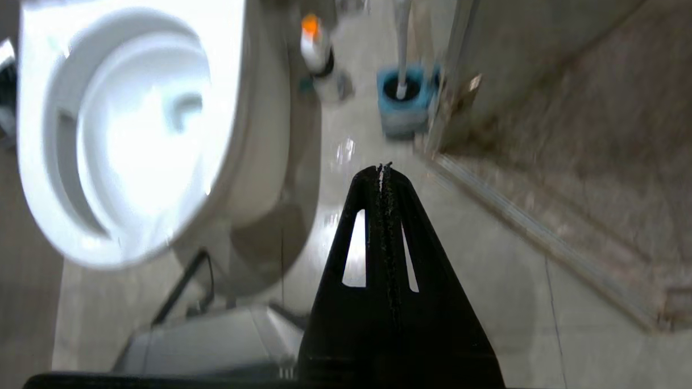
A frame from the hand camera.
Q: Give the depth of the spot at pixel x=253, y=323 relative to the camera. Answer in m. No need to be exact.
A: Somewhere near 0.60 m.
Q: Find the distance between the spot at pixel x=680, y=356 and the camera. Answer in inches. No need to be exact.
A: Roughly 27 in.
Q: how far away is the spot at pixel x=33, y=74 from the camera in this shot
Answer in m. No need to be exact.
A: It's about 0.60 m away.
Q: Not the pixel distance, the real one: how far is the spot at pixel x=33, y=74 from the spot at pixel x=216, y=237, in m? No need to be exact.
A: Estimated: 0.48 m.
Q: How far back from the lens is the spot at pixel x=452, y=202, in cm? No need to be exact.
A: 83 cm or so.
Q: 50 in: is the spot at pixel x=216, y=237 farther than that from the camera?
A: No
